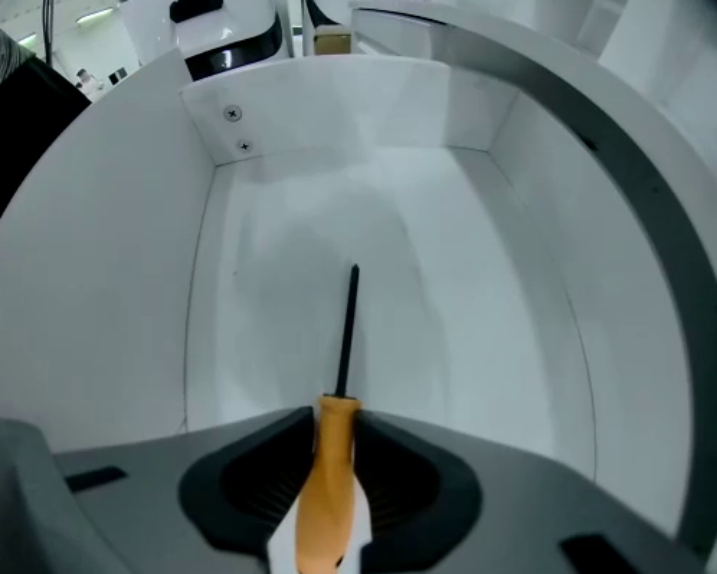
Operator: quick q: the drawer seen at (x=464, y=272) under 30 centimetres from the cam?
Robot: yes
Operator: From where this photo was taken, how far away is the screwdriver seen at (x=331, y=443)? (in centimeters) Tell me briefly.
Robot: 9.0 centimetres from the camera.
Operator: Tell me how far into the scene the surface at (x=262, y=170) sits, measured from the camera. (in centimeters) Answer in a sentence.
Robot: The camera is 17.7 centimetres from the surface at (x=262, y=170).
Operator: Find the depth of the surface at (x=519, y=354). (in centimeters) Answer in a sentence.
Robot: The camera is 12.8 centimetres from the surface at (x=519, y=354).
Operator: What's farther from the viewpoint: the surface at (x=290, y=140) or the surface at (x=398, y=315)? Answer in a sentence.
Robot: My answer is the surface at (x=290, y=140).
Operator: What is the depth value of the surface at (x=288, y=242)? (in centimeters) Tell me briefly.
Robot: Roughly 15.2 centimetres.
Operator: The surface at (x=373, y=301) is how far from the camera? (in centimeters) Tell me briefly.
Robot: Looks like 13.7 centimetres.
